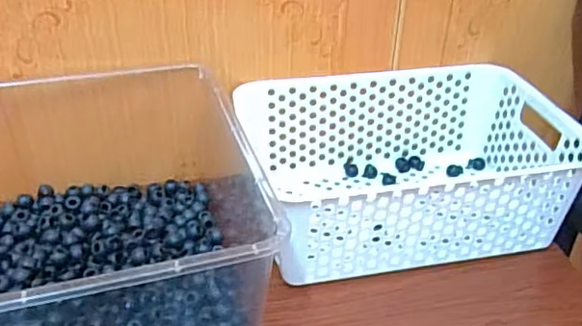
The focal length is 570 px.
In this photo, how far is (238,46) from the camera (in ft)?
1.89

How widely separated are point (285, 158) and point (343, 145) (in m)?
0.07

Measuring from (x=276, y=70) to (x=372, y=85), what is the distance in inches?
4.26

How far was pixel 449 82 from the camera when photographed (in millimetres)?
642

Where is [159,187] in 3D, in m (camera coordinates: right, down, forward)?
(-0.137, 0.025, 0.597)

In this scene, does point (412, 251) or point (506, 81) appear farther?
point (506, 81)

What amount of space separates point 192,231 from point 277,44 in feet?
0.68

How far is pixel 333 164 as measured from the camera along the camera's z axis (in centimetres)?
65.6

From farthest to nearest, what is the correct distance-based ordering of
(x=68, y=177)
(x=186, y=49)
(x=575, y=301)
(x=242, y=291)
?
(x=68, y=177)
(x=186, y=49)
(x=575, y=301)
(x=242, y=291)

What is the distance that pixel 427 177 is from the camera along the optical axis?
0.65 m

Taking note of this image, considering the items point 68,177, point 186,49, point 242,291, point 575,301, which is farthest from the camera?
point 68,177

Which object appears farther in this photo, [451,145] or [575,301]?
[451,145]

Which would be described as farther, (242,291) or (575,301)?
(575,301)

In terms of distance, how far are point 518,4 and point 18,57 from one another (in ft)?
1.67

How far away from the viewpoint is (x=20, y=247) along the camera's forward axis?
1.648 ft

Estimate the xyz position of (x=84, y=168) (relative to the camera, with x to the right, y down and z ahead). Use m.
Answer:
(-0.223, 0.006, 0.624)

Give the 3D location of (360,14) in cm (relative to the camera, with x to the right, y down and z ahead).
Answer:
(7.1, -15.1, 58.2)

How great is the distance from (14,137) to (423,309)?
0.43m

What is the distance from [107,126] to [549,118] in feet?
1.47

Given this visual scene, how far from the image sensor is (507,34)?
63.3 cm

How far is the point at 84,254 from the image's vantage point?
1.642 feet

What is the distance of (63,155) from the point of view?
61.1 centimetres

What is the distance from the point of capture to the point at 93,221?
0.54 meters
